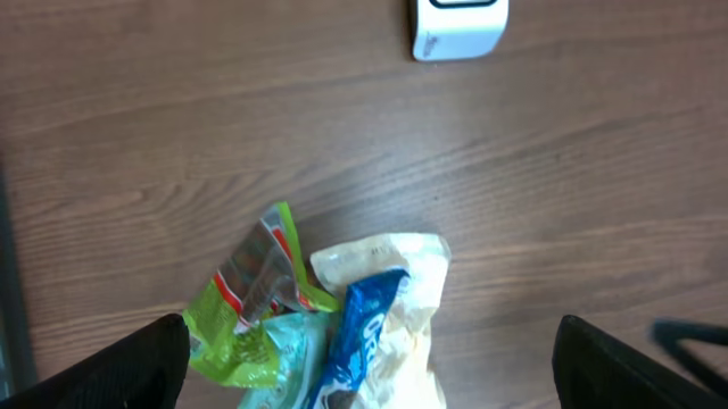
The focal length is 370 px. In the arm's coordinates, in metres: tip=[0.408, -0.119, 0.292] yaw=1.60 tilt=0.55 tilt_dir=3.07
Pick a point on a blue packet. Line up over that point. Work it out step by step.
Blue packet: pixel (372, 291)
Going straight down, the gripper lands at: (347, 267)
Error right in the picture: about 0.018 m
Error up in the picture: about -0.014 m
Picture right, in the arm's axes = (cos(yaw), sin(yaw)) = (cos(1.60), sin(1.60)) = (-0.029, 1.000)
Picture up, in the arm's axes = (-sin(yaw), cos(yaw)) = (-1.000, -0.029)
Move = error right * picture right + error up * picture up = 0.018 * (-0.029, 1.000) + (-0.014) * (-1.000, -0.029) = (0.013, 0.018) m
New position = tip + move = (0.408, -0.119) + (0.013, 0.018) = (0.421, -0.101) m
Distance to move = sqrt(0.013^2 + 0.018^2) = 0.022 m
Lined up before the move (within 0.02 m)? 0.022 >= 0.02, so no
